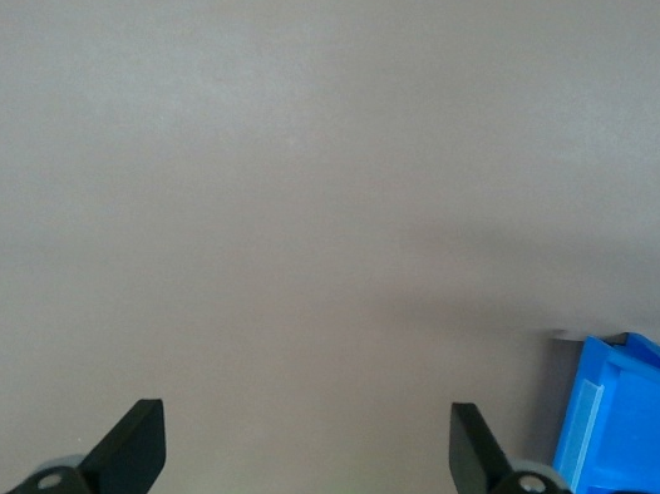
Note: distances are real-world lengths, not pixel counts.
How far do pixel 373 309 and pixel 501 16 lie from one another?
0.362 meters

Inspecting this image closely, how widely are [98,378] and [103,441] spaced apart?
0.578 metres

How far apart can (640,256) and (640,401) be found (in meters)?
0.184

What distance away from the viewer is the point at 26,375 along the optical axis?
639 millimetres

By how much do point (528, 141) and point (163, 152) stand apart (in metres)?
0.424

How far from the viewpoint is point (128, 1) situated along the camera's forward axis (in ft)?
1.797

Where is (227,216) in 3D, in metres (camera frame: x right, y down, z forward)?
(-0.122, -0.037, 0.585)

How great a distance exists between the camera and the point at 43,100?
572mm

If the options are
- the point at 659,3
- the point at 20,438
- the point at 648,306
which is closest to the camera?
the point at 659,3

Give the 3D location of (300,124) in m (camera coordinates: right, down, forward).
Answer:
(-0.034, -0.141, 0.563)

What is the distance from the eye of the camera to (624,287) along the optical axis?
1.881 ft

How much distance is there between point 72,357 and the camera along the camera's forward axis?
631 mm

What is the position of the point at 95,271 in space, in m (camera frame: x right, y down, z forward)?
(-0.291, 0.030, 0.607)

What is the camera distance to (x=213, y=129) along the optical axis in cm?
56.8

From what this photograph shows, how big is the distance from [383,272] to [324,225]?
0.091m

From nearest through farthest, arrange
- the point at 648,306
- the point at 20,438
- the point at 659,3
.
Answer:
the point at 659,3 → the point at 648,306 → the point at 20,438

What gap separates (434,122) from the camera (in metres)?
0.554

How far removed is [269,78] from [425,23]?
7.29 inches

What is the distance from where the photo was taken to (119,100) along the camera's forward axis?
56.8 centimetres

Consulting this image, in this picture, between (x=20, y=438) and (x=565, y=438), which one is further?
(x=20, y=438)

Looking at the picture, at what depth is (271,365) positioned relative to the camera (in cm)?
61.5

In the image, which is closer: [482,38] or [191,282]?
[482,38]
